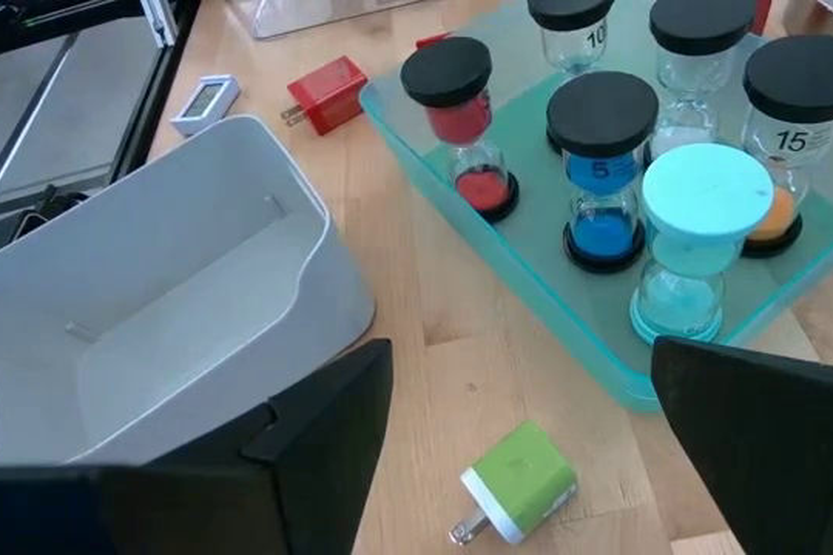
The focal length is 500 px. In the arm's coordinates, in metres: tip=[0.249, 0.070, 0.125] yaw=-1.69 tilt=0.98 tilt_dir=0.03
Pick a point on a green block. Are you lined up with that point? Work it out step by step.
Green block: at (519, 481)
Where the gripper would land if lowered vertically: (571, 478)
Offset right in the image: about -0.021 m
Offset up in the image: about -0.002 m
Image right, in the arm's axes = (cos(yaw), sin(yaw)) = (cos(-1.69), sin(-1.69)) = (-0.119, -0.993)
Image up, in the arm's axes = (-sin(yaw), cos(yaw)) = (0.993, -0.119)
Move = offset right * image right + offset up * image up = -0.021 * (-0.119, -0.993) + (-0.002) * (0.993, -0.119) = (0.001, 0.021) m
New position = tip + move = (0.249, 0.070) + (0.001, 0.021) = (0.250, 0.091) m
Length of the move = sqrt(0.001^2 + 0.021^2) = 0.021 m
Lined up (within 0.02 m)? 0.021 >= 0.02, so no
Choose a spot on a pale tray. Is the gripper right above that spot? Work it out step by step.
Pale tray: at (162, 293)
Where the gripper would land if lowered vertically: (571, 478)
Offset right in the image: about -0.264 m
Offset up in the image: about 0.134 m
Image right, in the arm's axes = (cos(yaw), sin(yaw)) = (cos(-1.69), sin(-1.69)) = (-0.119, -0.993)
Image up, in the arm's axes = (-sin(yaw), cos(yaw)) = (0.993, -0.119)
Move = offset right * image right + offset up * image up = -0.264 * (-0.119, -0.993) + 0.134 * (0.993, -0.119) = (0.164, 0.246) m
New position = tip + move = (0.249, 0.070) + (0.164, 0.246) = (0.413, 0.316) m
Length of the move = sqrt(0.164^2 + 0.246^2) = 0.296 m
Lined up (within 0.02 m)? 0.296 >= 0.02, so no
